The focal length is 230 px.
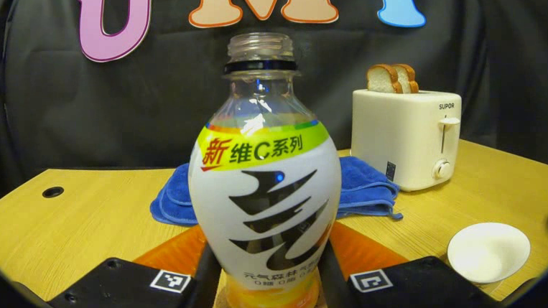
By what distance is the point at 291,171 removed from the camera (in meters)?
0.079

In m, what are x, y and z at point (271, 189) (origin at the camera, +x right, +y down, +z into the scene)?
(-0.001, 0.014, 0.078)

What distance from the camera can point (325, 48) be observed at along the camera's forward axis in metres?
0.567

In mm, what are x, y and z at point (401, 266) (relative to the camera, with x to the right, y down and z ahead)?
(52, 56, 74)

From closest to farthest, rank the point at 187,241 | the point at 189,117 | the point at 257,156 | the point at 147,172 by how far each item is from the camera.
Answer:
the point at 257,156
the point at 187,241
the point at 147,172
the point at 189,117

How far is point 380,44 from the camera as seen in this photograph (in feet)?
1.868

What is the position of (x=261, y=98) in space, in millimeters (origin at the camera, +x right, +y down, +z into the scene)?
(-5, -25, 87)

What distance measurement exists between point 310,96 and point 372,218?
1.440ft

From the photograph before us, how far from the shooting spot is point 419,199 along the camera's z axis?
12.62 inches

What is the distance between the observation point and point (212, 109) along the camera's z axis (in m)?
0.603

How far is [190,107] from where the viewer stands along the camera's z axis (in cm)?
59.1

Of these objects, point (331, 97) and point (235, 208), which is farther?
point (331, 97)

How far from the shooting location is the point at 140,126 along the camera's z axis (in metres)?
0.589

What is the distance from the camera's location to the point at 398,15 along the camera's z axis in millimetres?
520

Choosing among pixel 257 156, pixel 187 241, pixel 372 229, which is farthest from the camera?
pixel 372 229

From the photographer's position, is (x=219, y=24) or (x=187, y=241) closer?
(x=187, y=241)

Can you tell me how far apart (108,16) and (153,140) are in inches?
18.42

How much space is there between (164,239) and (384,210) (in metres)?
0.307

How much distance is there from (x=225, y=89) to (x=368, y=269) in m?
0.585

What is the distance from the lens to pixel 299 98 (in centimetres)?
62.1

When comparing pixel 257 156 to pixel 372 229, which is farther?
pixel 372 229

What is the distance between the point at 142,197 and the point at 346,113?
0.585 metres

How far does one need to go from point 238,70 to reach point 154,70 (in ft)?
1.920
